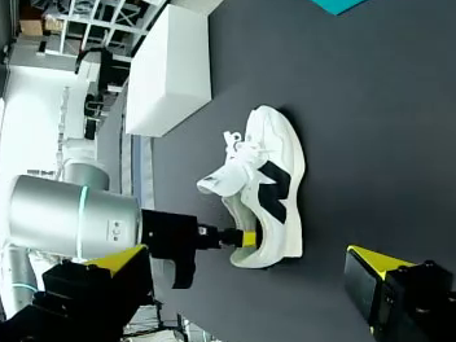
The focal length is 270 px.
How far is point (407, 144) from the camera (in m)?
0.331
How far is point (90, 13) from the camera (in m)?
3.151
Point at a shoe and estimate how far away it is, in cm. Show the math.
Location: (257, 183)
Edge pixels: (235, 134), (290, 256)
Apparent size = √((290 − 235)² + (256 − 134)²) = 134 px
Physical size ≈ 23.9 cm
Depth = focal length × physical size ÷ apparent size = 270 × 23.9 ÷ 134 = 48.2 cm
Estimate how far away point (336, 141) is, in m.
0.425
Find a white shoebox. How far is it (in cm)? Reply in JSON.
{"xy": [170, 84], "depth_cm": 64.8}
